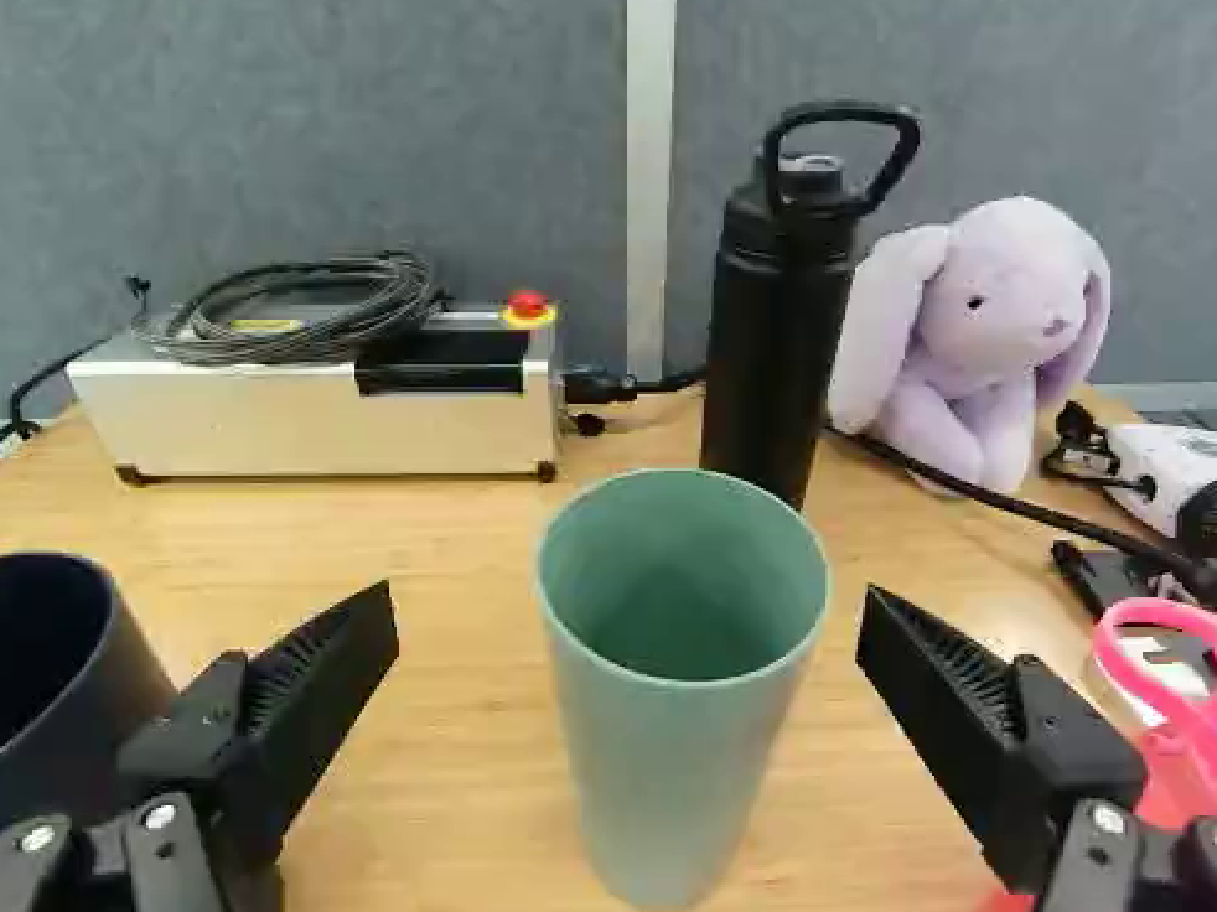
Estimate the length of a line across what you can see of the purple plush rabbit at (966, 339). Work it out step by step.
Actual size: about 19.5 cm
Opposite edges: (919, 458), (1021, 200)
Size in the image = sqrt((1021 - 919)^2 + (458 - 200)^2) = 277 px
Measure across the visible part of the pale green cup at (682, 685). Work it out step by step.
Actual size: about 7.2 cm
Opposite edges: (562, 707), (805, 663)
Size in the image = sqrt((805 - 562)^2 + (707 - 663)^2) = 247 px
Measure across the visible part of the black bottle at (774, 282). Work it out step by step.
Actual size: about 6.9 cm
Opposite edges: (717, 264), (844, 306)
Size in the image = sqrt((844 - 717)^2 + (306 - 264)^2) = 134 px
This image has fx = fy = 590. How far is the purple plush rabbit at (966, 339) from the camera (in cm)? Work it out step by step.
Depth = focal length * actual size / size in the image = 590 * 19.5 / 277 = 41.5 cm
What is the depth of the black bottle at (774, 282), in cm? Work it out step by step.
Depth = focal length * actual size / size in the image = 590 * 6.9 / 134 = 30.4 cm
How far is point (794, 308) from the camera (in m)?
0.300
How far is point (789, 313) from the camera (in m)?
0.302
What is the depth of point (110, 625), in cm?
15.3
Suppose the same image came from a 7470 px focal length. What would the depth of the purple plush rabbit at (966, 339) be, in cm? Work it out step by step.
Depth = focal length * actual size / size in the image = 7470 * 19.5 / 277 = 525.9 cm
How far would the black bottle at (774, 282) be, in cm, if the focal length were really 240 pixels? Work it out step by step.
Depth = focal length * actual size / size in the image = 240 * 6.9 / 134 = 12.4 cm
